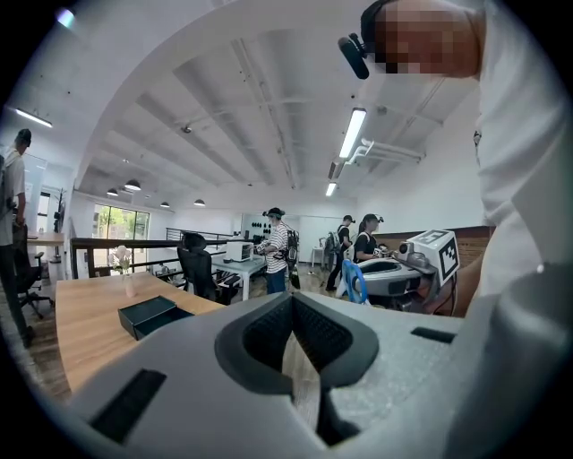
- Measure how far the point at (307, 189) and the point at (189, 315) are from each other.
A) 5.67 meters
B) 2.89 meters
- A) 5.67 meters
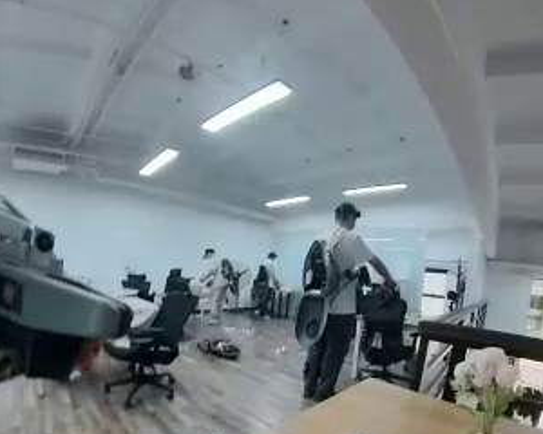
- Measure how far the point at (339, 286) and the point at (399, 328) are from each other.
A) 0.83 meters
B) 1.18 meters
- A) 0.83 meters
